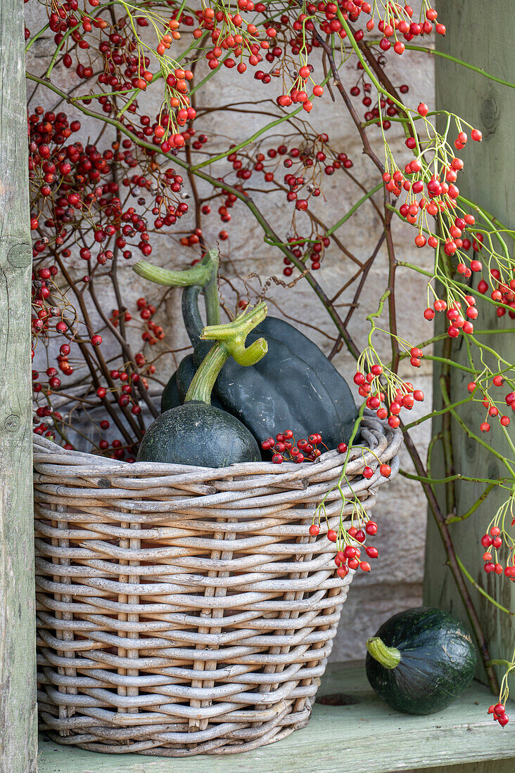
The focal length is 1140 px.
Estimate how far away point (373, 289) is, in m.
1.531
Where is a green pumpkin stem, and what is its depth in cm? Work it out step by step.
Location: (227, 350)
Opposite edges: (185, 402), (266, 304)
Span in the image = sqrt((266 - 185)^2 + (402 - 304)^2) = 127 px
Actual span ≈ 12.6 cm
Distance = focal length * actual span / span in the image = 1140 * 12.6 / 127 = 113.1 cm
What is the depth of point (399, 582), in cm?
156.8
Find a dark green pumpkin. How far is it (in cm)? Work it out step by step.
Location: (273, 384)
Opposite edges: (193, 351), (354, 416)
Span in the image = sqrt((354 - 193)^2 + (416 - 351)^2) = 174 px
Actual span ≈ 17.9 cm
Distance = focal length * actual span / span in the image = 1140 * 17.9 / 174 = 117.3 cm
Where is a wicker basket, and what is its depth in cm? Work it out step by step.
Location: (186, 596)
Opposite edges: (40, 689), (397, 464)
Span in the image = sqrt((397 - 40)^2 + (689 - 464)^2) = 422 px
Actual span ≈ 38.9 cm
Distance = focal length * actual span / span in the image = 1140 * 38.9 / 422 = 105.1 cm
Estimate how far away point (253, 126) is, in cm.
148.4
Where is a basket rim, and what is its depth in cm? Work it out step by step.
Location: (231, 470)
Opposite edges: (36, 466), (398, 448)
Span in the image = sqrt((398 - 36)^2 + (466 - 448)^2) = 362 px
Actual span ≈ 33.1 cm
Distance = focal length * actual span / span in the image = 1140 * 33.1 / 362 = 104.2 cm
